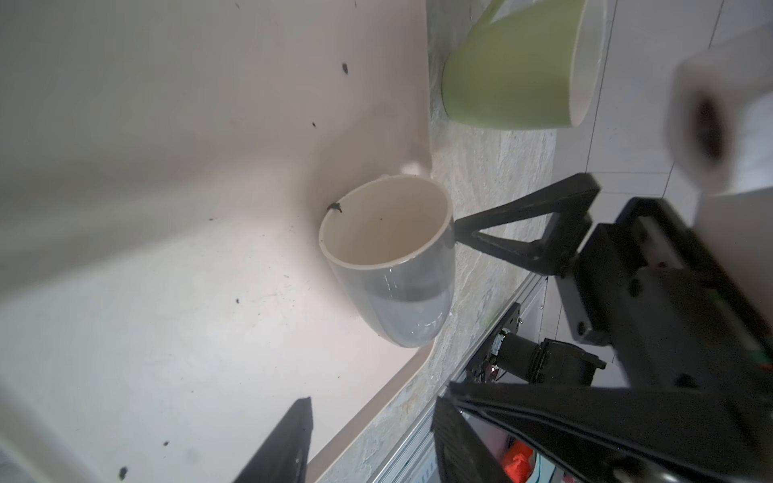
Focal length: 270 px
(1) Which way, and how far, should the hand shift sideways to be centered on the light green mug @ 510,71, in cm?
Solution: right: 10.5 cm
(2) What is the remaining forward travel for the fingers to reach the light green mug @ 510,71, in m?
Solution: 0.173 m
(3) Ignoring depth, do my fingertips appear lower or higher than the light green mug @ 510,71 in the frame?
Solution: lower
